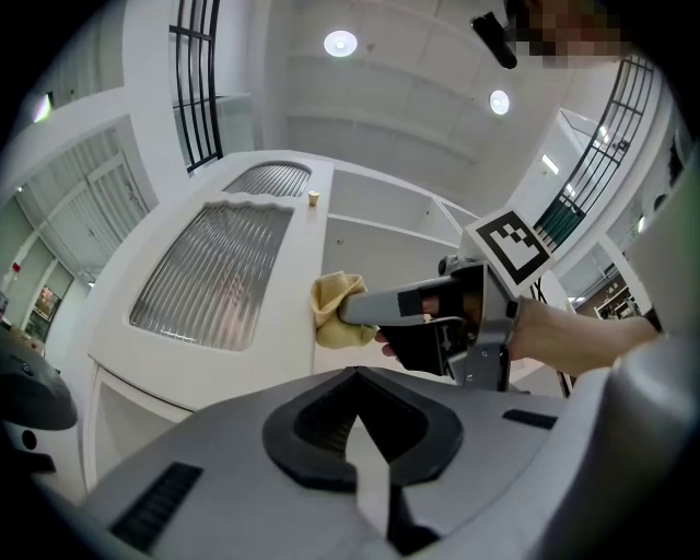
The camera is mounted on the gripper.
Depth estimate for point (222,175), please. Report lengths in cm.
30.2 cm
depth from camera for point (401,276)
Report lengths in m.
0.453 m
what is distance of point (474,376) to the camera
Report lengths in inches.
3.9 in
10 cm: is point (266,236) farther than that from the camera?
Yes
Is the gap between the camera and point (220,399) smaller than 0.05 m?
No
